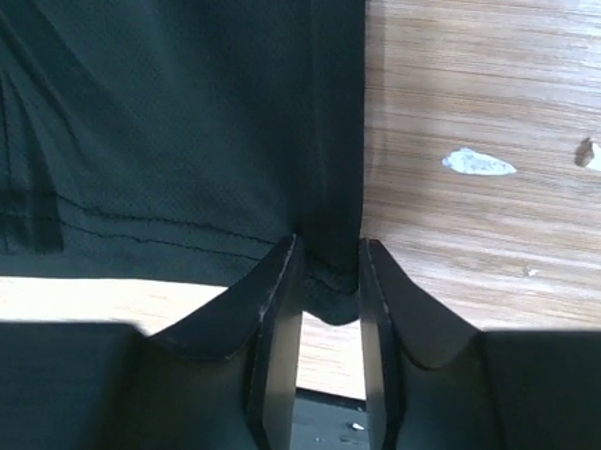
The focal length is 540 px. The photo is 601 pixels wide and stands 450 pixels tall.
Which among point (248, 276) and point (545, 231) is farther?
point (545, 231)

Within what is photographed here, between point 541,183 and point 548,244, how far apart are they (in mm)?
18

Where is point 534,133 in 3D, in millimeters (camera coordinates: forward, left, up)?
(126, -57, 22)

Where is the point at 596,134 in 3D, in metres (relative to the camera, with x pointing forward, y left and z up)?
(0.122, -0.071, 0.022)

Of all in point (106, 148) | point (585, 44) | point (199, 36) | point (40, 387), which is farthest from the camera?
point (106, 148)

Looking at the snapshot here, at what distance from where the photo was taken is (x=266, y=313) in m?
0.09

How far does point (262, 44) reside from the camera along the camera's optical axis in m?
0.13

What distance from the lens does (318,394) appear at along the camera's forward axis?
0.19 metres

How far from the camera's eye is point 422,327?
0.279 feet

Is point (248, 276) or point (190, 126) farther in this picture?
point (190, 126)

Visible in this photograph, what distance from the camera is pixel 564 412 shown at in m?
0.03

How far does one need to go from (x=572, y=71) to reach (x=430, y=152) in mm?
38

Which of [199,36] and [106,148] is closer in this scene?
[199,36]

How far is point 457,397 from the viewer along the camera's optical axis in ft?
0.14

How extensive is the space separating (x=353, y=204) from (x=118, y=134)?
2.80 inches

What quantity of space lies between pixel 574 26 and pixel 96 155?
13.3cm

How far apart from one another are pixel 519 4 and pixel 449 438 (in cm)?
10.1

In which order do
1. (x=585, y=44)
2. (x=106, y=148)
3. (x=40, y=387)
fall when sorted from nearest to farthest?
(x=40, y=387) → (x=585, y=44) → (x=106, y=148)

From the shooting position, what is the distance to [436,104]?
0.13m

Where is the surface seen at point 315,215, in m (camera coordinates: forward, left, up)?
(0.152, -0.004, 0.003)

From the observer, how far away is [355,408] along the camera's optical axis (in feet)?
0.62

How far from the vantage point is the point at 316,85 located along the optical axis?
13.4 cm

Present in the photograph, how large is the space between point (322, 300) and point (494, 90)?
7.9 centimetres
